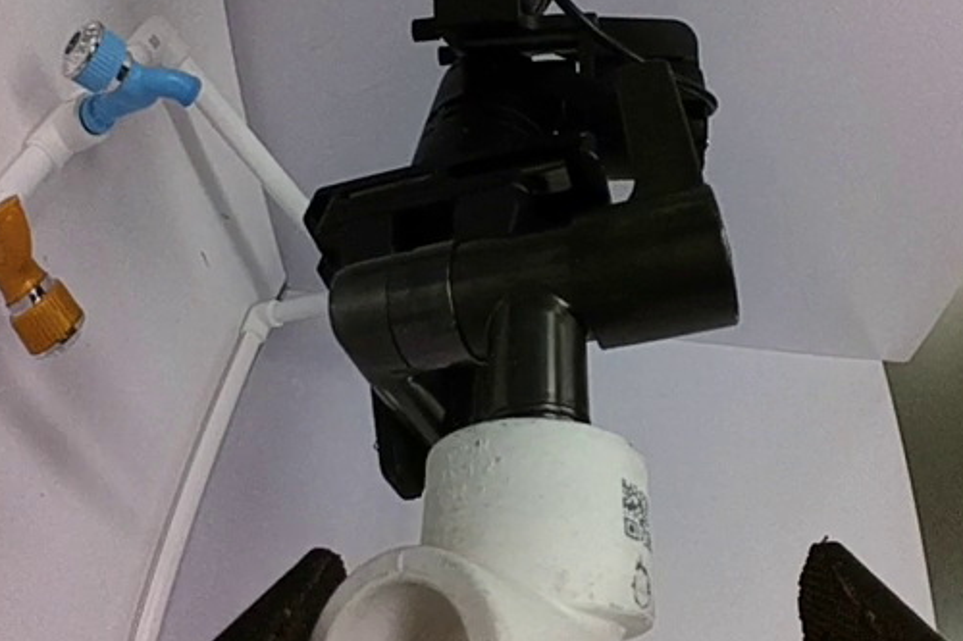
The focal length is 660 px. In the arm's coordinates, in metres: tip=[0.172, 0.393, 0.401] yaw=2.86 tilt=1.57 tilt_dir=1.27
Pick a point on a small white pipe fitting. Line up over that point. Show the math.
Small white pipe fitting: at (520, 597)
Spot straight below the gripper: left of the picture
Error right in the picture ≈ 0.016 m
Error up in the picture ≈ 0.015 m
Picture right, in the arm's axes = (cos(yaw), sin(yaw)) = (cos(2.86), sin(2.86)) = (-0.961, 0.278)
Picture up, in the arm's axes = (-sin(yaw), cos(yaw)) = (-0.278, -0.961)
Move = error right × picture right + error up × picture up = 0.016 × (-0.961, 0.278) + 0.015 × (-0.278, -0.961) = (-0.020, -0.010) m
Target = tip + move = (0.172, 0.393) + (-0.020, -0.010) = (0.152, 0.383) m
Length of the move = √((-0.020)² + (-0.010)²) = 0.022 m
Lined up before moving (within 0.02 m)? 0.022 ≥ 0.02, so no
